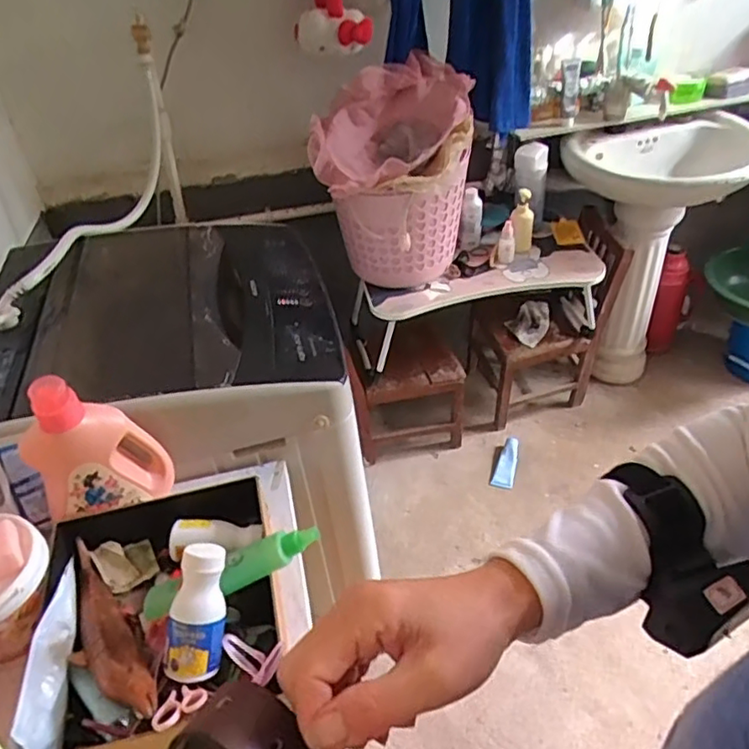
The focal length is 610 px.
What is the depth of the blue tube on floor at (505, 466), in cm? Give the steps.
Edges: (511, 436), (500, 488)
Actual span ≈ 15.6 cm
Apparent span = √((511 - 500)² + (488 - 436)²) = 53 px
Depth = focal length · actual span / apparent span = 610 · 15.6 / 53 = 179.5 cm
